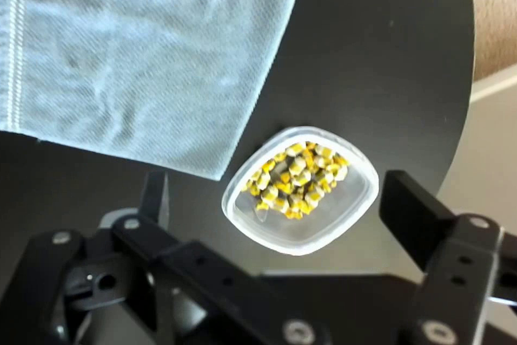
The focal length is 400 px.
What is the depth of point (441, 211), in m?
0.13
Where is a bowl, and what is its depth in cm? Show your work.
Pixel: (299, 190)
Endpoints: (253, 239), (349, 143)
Size in the image = √((349 − 253)² + (239 − 143)²) = 136 px
Real size ≈ 17.3 cm
Depth = focal length × real size ÷ size in the image = 400 × 17.3 ÷ 136 = 50.9 cm
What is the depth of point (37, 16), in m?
0.41
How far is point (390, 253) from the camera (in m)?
0.62
